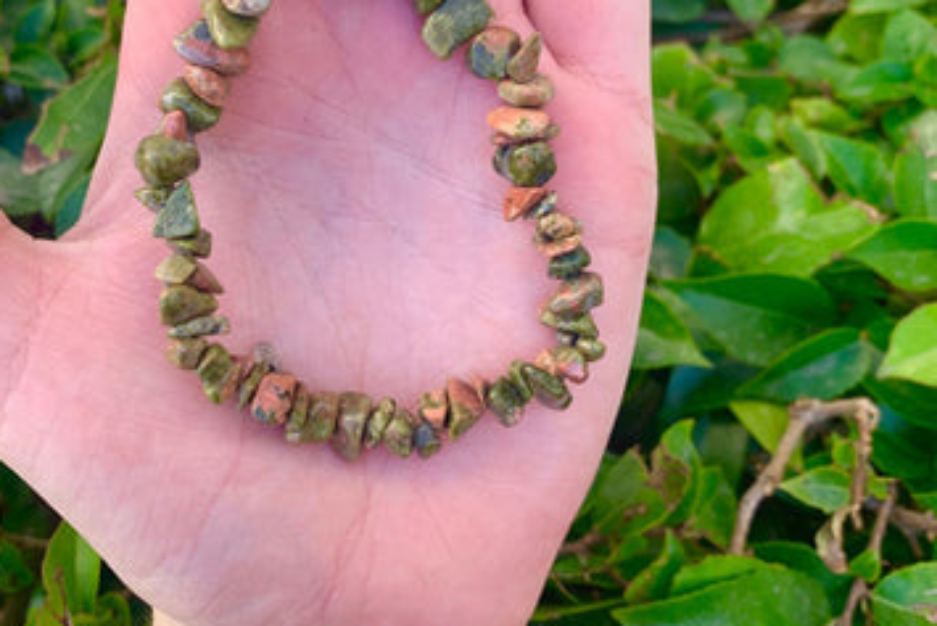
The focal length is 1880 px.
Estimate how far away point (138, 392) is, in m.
0.245
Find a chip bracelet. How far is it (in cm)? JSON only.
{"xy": [510, 162], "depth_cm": 27.0}
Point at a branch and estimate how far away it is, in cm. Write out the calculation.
Pixel: (790, 442)
Edge pixels: (729, 548), (869, 400)
Apparent size = sqrt((869 - 729)^2 + (548 - 400)^2) = 204 px
Physical size ≈ 3.0 cm
Distance from the camera = focal length * physical size / apparent size = 1880 * 3.0 / 204 = 27.6 cm
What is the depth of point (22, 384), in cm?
23.9
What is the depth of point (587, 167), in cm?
27.6
